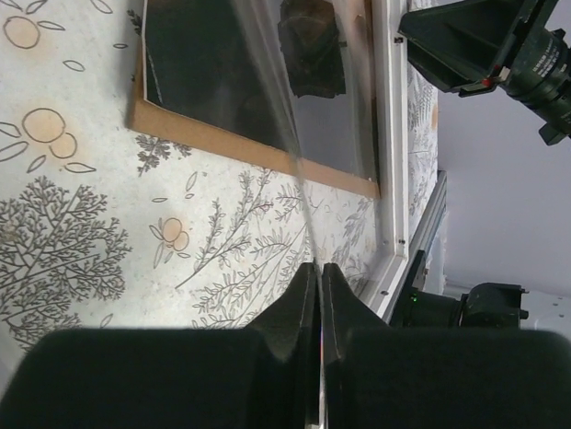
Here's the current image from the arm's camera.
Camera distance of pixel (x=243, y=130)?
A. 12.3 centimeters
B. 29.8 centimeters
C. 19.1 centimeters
C
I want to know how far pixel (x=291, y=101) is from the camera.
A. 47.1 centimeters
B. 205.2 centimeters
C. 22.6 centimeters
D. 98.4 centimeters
C
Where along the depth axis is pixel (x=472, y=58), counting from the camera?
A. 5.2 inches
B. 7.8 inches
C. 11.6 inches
C
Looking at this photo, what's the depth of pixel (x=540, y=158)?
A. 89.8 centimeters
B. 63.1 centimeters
B
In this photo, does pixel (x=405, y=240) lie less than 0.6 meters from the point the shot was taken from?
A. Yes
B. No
A
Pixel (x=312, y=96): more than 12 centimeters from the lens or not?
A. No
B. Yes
B
